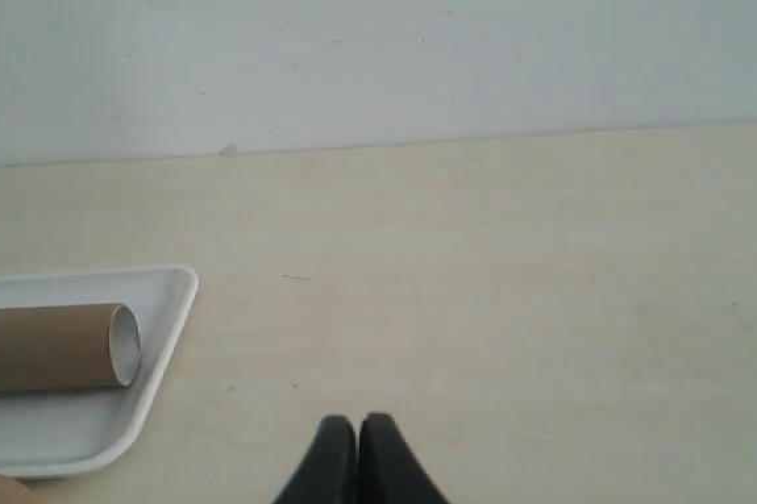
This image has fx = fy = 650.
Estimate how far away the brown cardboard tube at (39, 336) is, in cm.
39.2
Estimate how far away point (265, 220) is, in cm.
56.8
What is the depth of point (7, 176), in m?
0.71
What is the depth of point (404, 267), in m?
0.48
